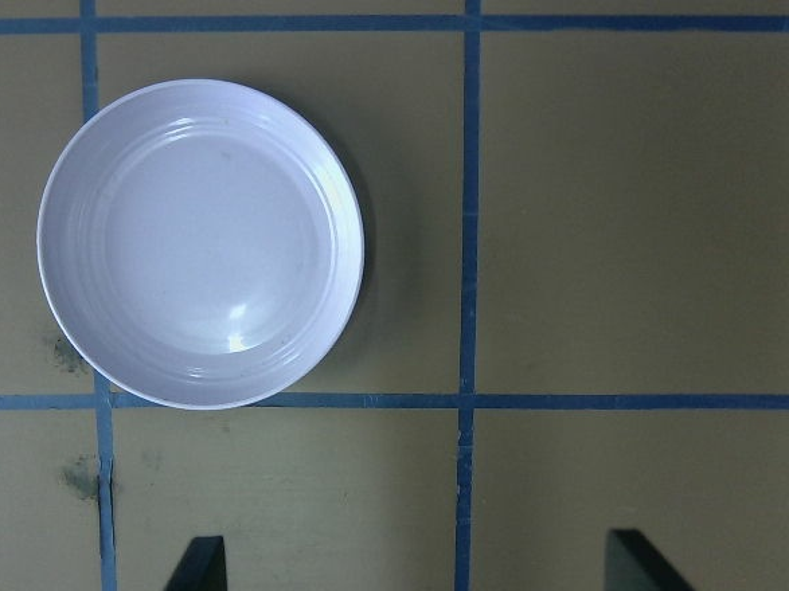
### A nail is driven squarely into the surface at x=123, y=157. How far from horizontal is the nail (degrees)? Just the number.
60

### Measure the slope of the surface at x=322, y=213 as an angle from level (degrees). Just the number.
23

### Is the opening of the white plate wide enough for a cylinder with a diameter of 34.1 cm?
No.

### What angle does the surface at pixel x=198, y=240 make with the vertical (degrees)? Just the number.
89

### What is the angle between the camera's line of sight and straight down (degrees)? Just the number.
3

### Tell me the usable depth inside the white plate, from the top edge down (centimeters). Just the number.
2.3

